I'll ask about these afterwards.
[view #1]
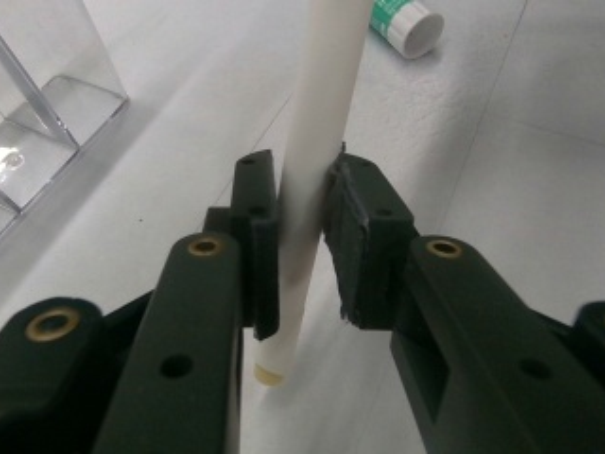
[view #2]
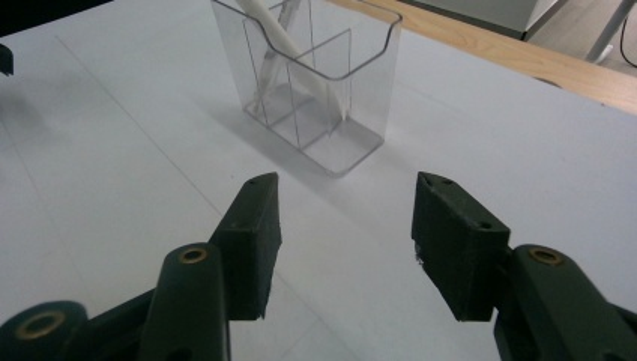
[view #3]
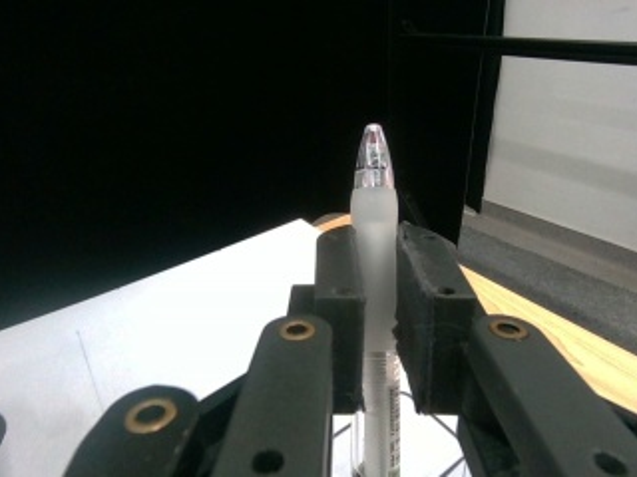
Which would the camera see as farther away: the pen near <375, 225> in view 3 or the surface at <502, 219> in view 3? Of the pen near <375, 225> in view 3 and the surface at <502, 219> in view 3, the more remote from the camera is the surface at <502, 219> in view 3.
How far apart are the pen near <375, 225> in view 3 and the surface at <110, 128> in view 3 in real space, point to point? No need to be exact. The vector from the pen near <375, 225> in view 3 to the surface at <110, 128> in view 3 has a length of 96 centimeters.
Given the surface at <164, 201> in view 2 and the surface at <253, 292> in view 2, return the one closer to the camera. Comparing how far the surface at <164, 201> in view 2 and the surface at <253, 292> in view 2 are from the camera, the nearer is the surface at <253, 292> in view 2.
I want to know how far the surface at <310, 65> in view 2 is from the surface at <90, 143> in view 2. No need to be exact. The direct distance between the surface at <310, 65> in view 2 and the surface at <90, 143> in view 2 works out to 22 centimeters.
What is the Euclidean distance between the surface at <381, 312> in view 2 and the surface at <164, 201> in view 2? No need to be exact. The surface at <381, 312> in view 2 and the surface at <164, 201> in view 2 are 17 centimeters apart.
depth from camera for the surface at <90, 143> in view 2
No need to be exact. From the lens, the surface at <90, 143> in view 2 is about 29 centimeters away.
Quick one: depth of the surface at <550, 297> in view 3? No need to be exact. From the lens, the surface at <550, 297> in view 3 is about 142 centimeters away.
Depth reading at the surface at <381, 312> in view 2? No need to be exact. Measured from the camera, the surface at <381, 312> in view 2 is 18 centimeters away.
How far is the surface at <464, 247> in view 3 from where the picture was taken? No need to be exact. From the lens, the surface at <464, 247> in view 3 is about 173 centimeters away.
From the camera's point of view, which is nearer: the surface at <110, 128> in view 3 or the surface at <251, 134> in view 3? Comparing how far the surface at <110, 128> in view 3 and the surface at <251, 134> in view 3 are from the camera, the nearer is the surface at <110, 128> in view 3.
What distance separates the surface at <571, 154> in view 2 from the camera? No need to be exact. The surface at <571, 154> in view 2 has a depth from the camera of 25 centimeters.
